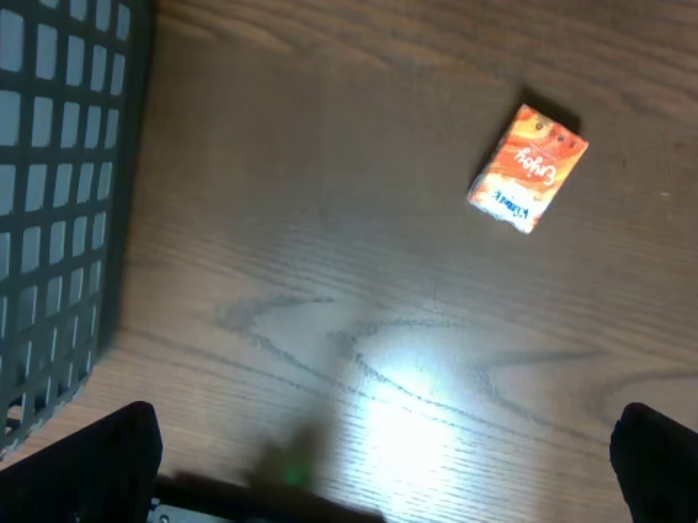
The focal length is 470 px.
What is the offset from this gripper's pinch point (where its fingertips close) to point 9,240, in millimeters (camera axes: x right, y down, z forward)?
(-188, -45, 171)

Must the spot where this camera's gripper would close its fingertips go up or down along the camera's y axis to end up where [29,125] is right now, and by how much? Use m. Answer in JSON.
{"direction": "up", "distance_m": 0.106}

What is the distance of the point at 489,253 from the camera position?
35.9 cm

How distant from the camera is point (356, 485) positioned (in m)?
0.415

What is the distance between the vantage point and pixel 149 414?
0.097 metres

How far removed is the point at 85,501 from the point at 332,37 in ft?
1.119

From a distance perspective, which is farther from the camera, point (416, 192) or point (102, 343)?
point (102, 343)

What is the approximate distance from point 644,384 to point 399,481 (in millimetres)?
219

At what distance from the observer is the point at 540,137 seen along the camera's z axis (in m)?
0.305

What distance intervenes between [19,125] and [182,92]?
14.3 centimetres

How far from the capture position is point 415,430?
1.300ft

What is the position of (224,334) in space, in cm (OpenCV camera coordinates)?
(-10.4, 6.2, 40.9)

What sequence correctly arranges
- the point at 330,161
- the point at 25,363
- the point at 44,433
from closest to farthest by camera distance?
the point at 25,363, the point at 330,161, the point at 44,433

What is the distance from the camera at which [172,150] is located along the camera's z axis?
1.266ft

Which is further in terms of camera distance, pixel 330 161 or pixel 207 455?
pixel 207 455

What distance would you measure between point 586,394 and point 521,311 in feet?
0.289

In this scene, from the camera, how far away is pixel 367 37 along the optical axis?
345 millimetres

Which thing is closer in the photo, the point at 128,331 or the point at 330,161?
the point at 330,161

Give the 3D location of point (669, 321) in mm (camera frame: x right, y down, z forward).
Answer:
(248, 47, 345)

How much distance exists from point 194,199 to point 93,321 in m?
0.123

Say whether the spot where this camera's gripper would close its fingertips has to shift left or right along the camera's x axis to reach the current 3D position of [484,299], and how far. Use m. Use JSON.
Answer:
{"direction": "right", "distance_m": 0.101}

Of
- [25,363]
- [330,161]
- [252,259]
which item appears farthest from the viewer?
[252,259]

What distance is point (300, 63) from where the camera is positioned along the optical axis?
14.05 inches

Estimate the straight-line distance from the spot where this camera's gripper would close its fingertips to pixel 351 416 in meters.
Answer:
0.324

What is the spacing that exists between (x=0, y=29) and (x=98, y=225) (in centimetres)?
14.9

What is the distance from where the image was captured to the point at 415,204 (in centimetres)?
36.2

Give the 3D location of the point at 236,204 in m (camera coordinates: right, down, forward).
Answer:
(-0.089, -0.046, 0.385)
